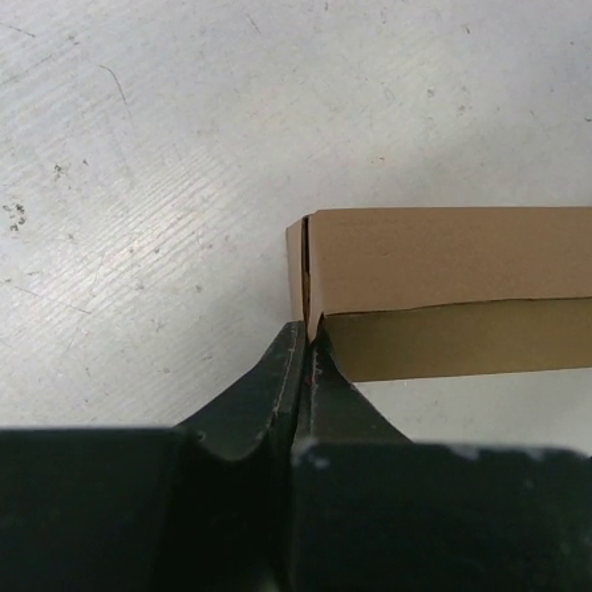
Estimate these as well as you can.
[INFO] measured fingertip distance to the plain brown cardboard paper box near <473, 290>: 0.05 m
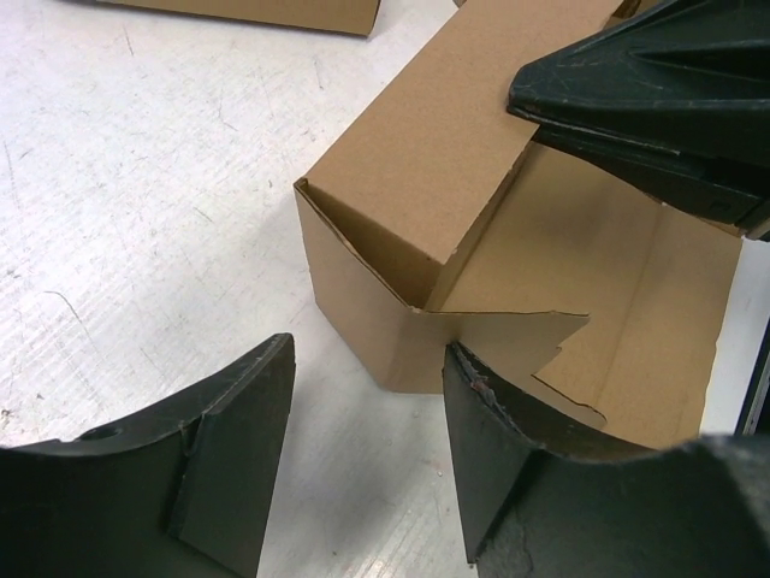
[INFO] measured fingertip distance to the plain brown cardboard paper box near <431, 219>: 0.05 m
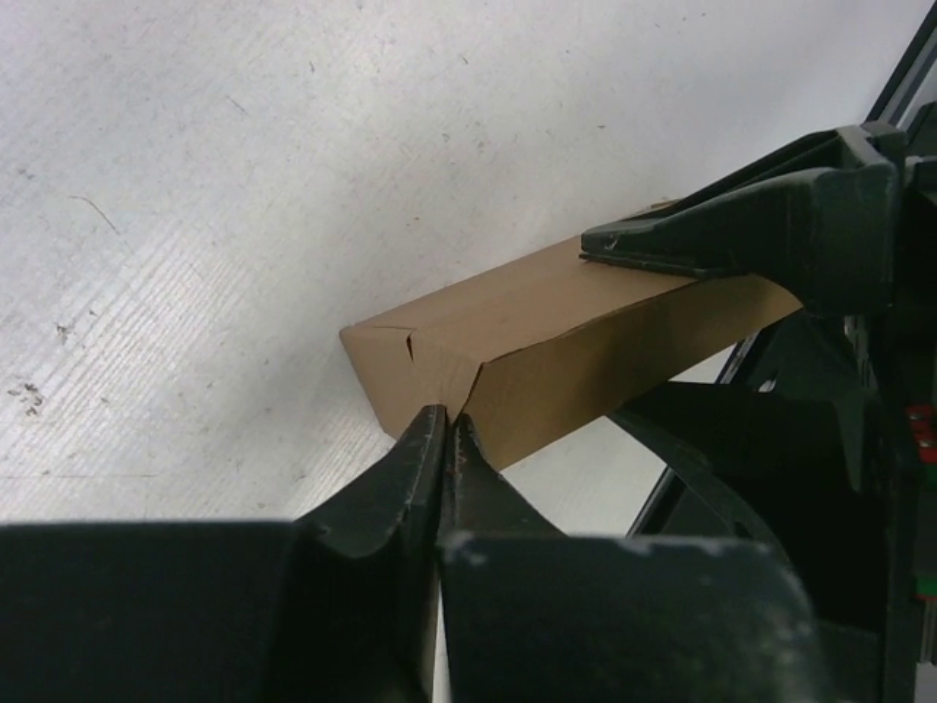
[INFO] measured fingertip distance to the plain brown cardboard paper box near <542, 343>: 0.03 m
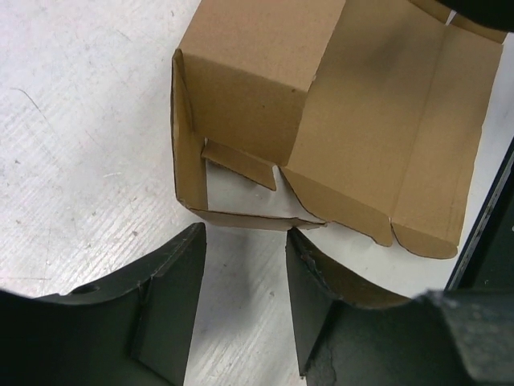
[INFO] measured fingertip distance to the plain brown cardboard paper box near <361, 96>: 0.15 m
